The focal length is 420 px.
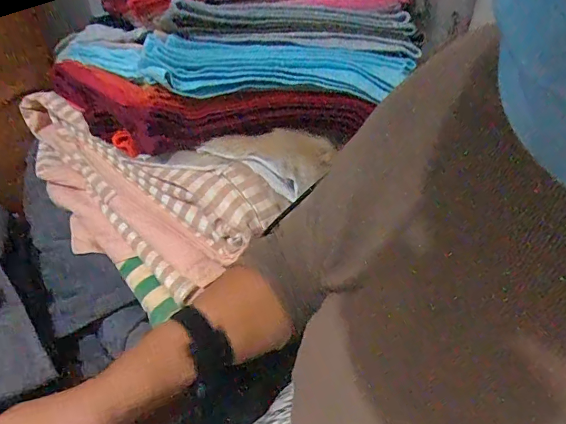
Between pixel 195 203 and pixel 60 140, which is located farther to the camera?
pixel 60 140

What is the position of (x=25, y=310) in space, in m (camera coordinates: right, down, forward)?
(-0.289, 0.110, 0.472)

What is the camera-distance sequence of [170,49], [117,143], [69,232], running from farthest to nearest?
[69,232], [117,143], [170,49]

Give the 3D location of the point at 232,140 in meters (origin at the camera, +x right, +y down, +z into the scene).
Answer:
(-0.055, -0.079, 0.467)

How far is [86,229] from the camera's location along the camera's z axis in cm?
53.2

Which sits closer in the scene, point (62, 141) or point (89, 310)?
point (89, 310)

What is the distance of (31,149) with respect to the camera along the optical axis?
0.567m

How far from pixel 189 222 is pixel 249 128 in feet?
0.416

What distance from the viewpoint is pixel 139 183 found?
498 mm

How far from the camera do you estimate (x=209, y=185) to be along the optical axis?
455 mm

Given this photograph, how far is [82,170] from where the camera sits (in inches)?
21.12

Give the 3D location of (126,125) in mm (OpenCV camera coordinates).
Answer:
(-170, -94, 457)

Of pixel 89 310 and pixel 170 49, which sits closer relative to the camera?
pixel 170 49

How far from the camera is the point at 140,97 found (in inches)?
17.75

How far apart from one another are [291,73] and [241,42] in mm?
66

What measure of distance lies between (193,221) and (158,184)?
0.190 feet

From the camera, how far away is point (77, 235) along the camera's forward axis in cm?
53.3

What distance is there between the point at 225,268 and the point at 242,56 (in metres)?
0.235

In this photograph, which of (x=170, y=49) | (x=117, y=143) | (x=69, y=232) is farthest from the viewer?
(x=69, y=232)

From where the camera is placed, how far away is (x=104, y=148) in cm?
51.1

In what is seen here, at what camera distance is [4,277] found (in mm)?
481

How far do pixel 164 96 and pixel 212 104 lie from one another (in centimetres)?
5.0

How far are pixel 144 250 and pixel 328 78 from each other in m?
0.299
